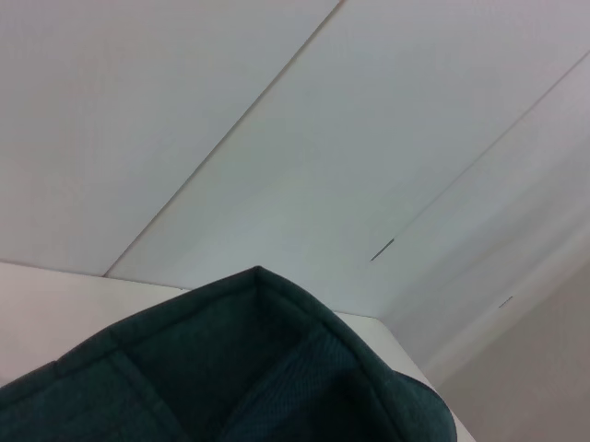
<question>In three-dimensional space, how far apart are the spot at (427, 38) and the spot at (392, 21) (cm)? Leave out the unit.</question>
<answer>4.9</answer>
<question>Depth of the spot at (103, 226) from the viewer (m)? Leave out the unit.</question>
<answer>0.438</answer>
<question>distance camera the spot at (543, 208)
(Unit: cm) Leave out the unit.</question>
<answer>93.4</answer>
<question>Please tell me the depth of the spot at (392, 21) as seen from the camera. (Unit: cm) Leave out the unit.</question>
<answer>43.2</answer>
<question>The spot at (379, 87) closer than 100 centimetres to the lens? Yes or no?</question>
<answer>Yes</answer>
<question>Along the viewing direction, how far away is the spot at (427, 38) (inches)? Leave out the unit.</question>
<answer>18.4</answer>
